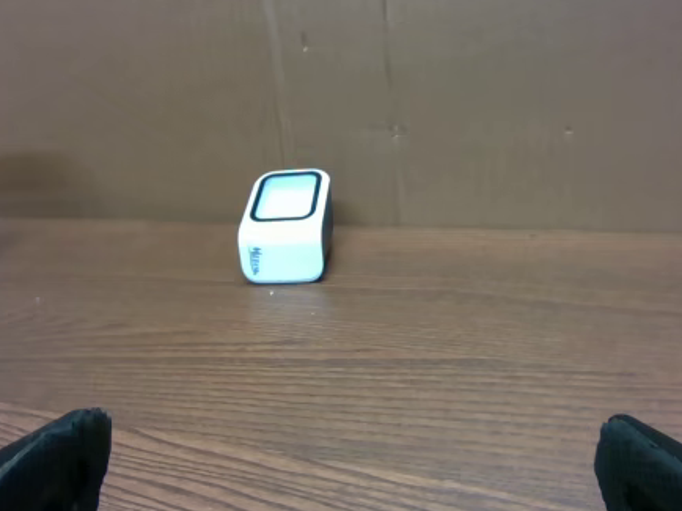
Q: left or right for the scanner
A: Left.
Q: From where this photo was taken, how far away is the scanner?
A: Approximately 0.525 m.
